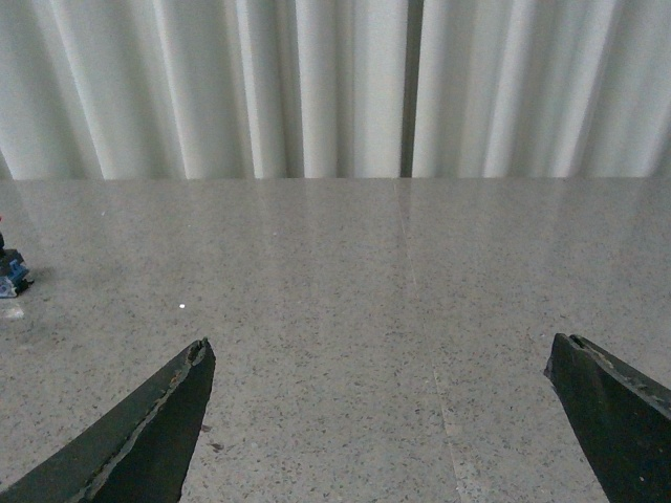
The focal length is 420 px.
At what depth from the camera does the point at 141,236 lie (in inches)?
20.16

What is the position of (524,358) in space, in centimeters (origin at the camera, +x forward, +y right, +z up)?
(32.6, 14.8, -8.0)

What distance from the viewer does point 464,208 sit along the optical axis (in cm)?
58.1

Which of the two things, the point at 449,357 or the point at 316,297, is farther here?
the point at 316,297

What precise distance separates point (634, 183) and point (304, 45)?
557 mm

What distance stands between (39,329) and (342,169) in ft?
1.643

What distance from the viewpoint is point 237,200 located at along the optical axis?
61.1cm

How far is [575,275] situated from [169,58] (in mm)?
605

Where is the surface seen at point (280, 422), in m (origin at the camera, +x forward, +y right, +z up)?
(0.277, -0.037, -0.111)

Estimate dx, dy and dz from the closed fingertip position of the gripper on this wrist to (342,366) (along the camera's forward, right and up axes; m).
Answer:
(0.221, -0.003, -0.062)

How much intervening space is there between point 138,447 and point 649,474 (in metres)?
0.088

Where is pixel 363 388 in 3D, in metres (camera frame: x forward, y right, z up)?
(0.302, 0.020, -0.095)

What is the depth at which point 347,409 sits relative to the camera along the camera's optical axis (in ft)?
0.939

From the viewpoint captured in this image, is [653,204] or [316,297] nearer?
[316,297]

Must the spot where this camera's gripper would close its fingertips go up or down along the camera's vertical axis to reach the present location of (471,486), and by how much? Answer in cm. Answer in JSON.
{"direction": "down", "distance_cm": 11.0}

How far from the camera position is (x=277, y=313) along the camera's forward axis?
378mm

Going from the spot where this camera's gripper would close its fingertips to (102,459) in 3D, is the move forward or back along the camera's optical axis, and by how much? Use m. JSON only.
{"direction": "back", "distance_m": 0.038}

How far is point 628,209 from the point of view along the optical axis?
57.2 centimetres

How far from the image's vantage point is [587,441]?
0.088m

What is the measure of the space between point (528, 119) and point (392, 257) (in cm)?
39.0

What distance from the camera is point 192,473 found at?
0.246 m

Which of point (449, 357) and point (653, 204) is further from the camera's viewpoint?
point (653, 204)

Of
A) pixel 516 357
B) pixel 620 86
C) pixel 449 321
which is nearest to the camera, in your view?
pixel 516 357

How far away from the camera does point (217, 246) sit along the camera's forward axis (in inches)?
19.28

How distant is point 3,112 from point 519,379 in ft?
2.598

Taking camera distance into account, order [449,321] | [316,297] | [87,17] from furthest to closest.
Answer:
[87,17] → [316,297] → [449,321]

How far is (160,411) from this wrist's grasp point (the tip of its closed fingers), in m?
0.047
